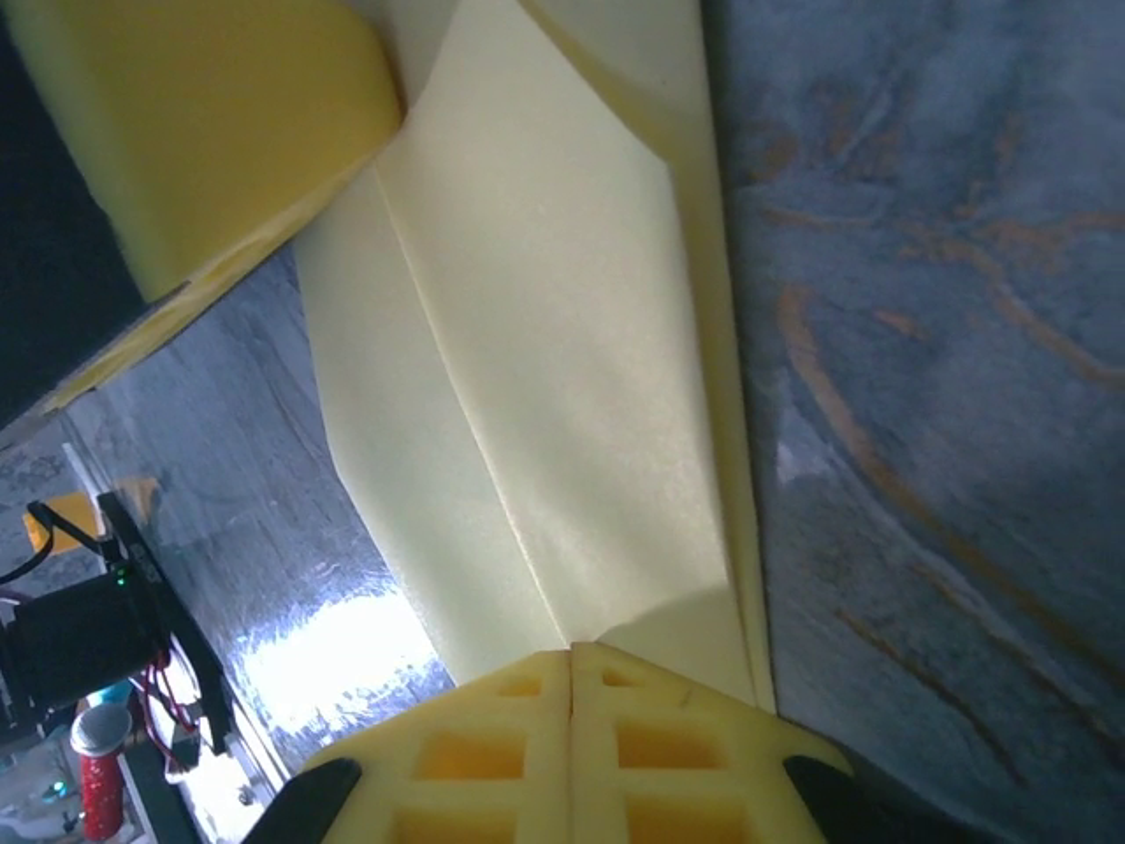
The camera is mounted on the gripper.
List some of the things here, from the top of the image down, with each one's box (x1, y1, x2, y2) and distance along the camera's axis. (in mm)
folded yellow paper: [297, 0, 772, 709]; 82 mm
red bottle: [70, 702, 132, 840]; 697 mm

